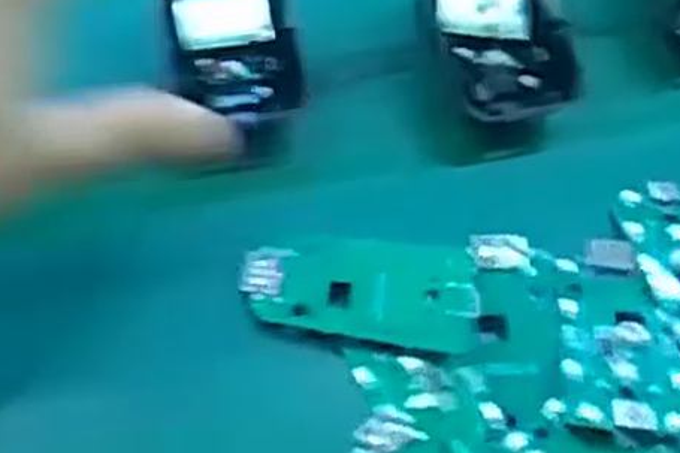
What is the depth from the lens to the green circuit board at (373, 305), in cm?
31.1
